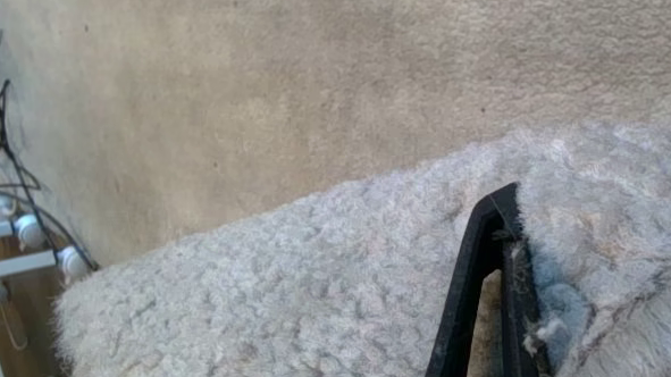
depth of point <65, 103>
I need it in inches.
around 45.1 inches

i need the depth for point <593, 36>
I need it in inches.
around 13.0 inches

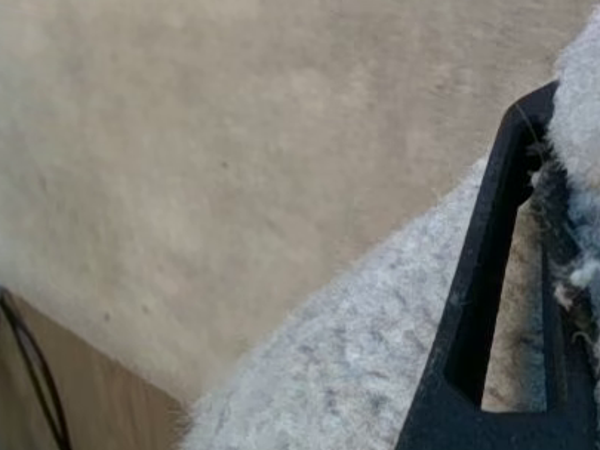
depth of point <135, 173>
I need it in inches.
around 28.8 inches

i need the depth for point <365, 207>
I need it in inches.
around 20.4 inches

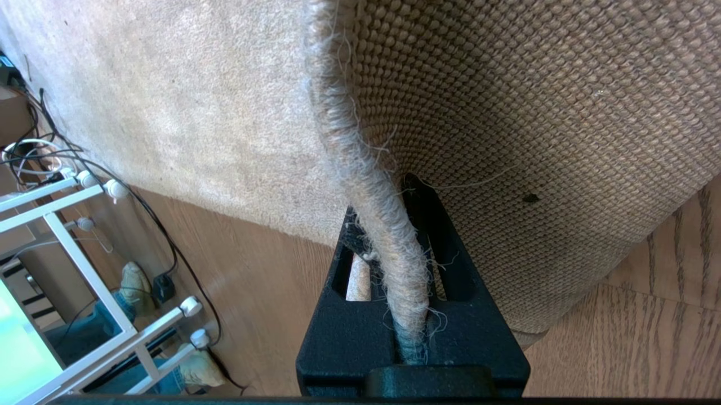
depth of point <152, 260>
I need it in inches.
around 41.7 inches

i need the depth for point <9, 147>
I need it in inches.
around 41.9 inches

